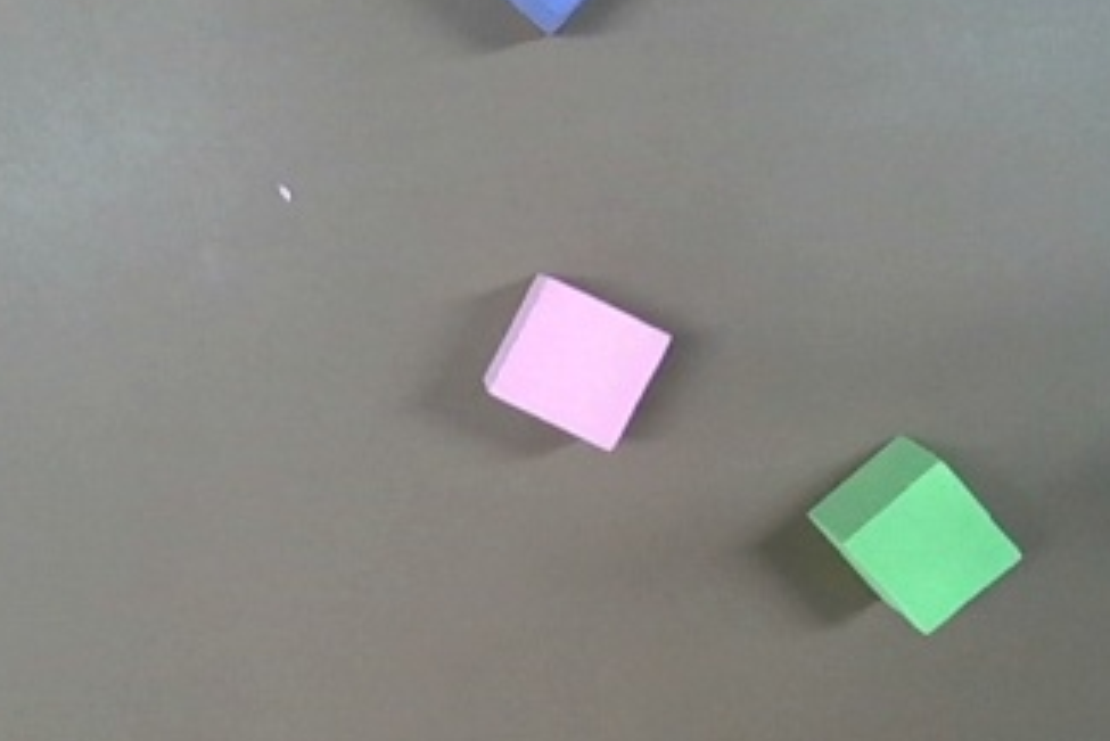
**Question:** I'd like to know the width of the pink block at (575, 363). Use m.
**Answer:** 0.066m

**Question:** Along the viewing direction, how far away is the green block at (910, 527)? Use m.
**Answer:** 0.605m

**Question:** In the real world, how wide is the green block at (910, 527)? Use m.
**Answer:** 0.079m

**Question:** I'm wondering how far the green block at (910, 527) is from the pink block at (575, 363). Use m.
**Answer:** 0.172m

